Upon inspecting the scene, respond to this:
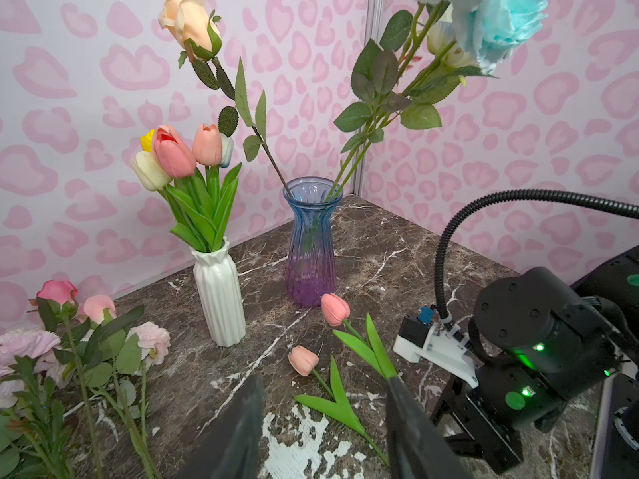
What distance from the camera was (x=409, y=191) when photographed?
0.865 m

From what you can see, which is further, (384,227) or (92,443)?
(384,227)

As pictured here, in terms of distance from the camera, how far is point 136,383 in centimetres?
41.0

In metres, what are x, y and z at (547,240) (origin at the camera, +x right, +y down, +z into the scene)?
(0.548, 0.003, 0.635)

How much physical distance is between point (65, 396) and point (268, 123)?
23.95 inches

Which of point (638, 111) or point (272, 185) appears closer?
point (638, 111)

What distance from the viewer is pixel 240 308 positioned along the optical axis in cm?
44.5

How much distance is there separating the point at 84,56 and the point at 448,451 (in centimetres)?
61.2

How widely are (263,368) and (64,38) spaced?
55.0 cm

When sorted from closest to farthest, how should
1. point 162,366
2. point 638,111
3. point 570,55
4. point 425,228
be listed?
point 162,366, point 638,111, point 570,55, point 425,228

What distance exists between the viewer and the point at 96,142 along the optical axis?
464 millimetres

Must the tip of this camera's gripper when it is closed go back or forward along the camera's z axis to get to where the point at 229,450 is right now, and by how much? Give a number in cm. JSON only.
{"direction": "back", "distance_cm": 3.2}

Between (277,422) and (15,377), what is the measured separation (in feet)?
1.082

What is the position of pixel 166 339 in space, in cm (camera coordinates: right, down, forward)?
(-25.3, 15.6, 44.9)

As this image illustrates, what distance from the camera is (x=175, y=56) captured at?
49.3cm

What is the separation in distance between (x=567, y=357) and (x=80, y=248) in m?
0.706

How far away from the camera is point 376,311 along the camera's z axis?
0.536m

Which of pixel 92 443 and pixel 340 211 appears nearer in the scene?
pixel 92 443

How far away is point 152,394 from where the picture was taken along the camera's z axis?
400 millimetres

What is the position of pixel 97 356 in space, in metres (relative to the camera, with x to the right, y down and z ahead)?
(-0.321, 0.158, 0.393)

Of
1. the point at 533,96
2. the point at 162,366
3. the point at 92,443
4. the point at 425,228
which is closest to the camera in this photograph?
the point at 92,443

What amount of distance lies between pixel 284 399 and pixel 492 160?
68.5 centimetres

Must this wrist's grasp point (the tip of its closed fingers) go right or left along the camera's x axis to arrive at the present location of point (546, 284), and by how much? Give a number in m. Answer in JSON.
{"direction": "right", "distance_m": 0.172}

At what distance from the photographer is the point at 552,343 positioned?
19.5 cm

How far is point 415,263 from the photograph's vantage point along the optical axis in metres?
0.657

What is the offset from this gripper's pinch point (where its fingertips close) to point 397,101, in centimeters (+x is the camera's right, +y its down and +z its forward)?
(7.4, -17.6, 16.3)

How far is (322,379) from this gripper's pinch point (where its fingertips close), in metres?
0.358
